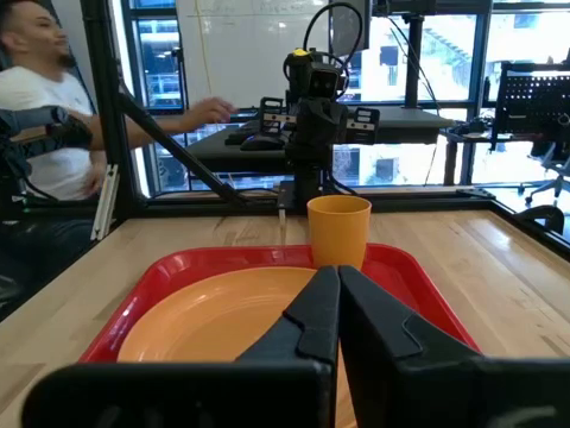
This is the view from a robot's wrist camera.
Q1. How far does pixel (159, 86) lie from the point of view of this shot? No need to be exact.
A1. Approximately 3.35 metres.

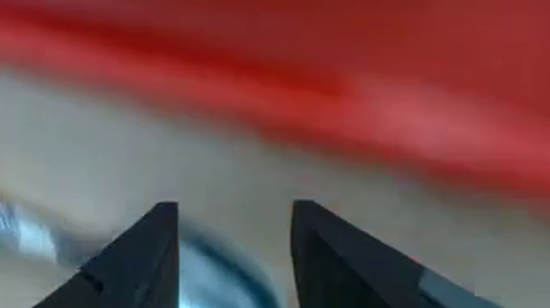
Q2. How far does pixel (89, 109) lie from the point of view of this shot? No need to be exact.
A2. Approximately 0.17 metres.

